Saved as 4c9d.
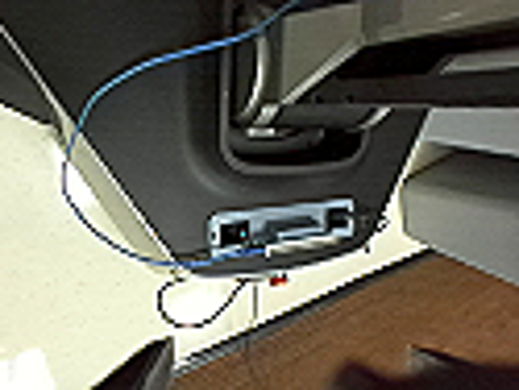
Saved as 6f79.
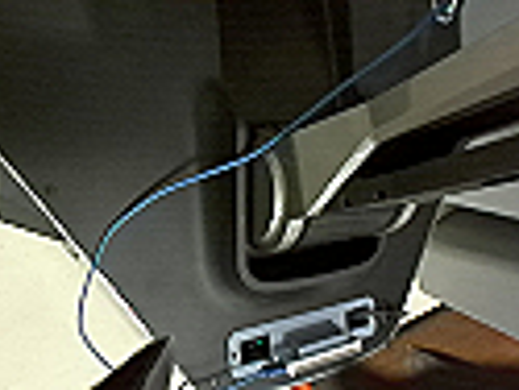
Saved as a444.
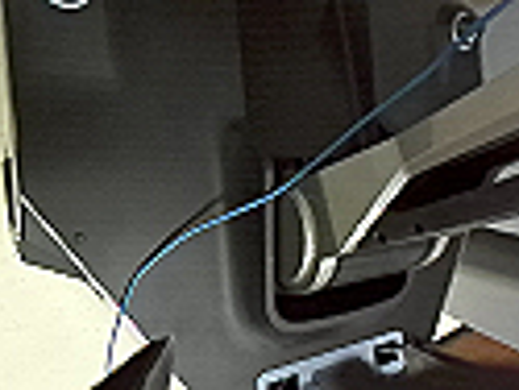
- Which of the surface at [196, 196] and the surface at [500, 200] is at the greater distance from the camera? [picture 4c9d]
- The surface at [500, 200]
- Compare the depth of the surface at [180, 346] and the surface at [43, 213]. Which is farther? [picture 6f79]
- The surface at [180, 346]
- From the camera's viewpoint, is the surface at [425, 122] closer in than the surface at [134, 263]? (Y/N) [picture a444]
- Y
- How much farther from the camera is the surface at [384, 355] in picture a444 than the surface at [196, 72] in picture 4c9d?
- 12.0 cm
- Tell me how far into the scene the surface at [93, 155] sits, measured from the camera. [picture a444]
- 35.1 cm
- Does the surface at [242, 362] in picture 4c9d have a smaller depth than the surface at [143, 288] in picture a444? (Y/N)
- N
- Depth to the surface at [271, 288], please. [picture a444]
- 38.6 cm
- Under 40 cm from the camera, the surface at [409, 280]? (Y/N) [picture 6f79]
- N
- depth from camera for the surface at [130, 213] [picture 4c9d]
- 41.4 cm
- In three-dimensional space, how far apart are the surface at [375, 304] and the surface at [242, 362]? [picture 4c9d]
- 46.3 cm
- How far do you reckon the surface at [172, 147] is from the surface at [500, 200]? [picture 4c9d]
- 83.8 cm
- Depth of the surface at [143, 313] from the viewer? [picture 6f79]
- 37.6 cm
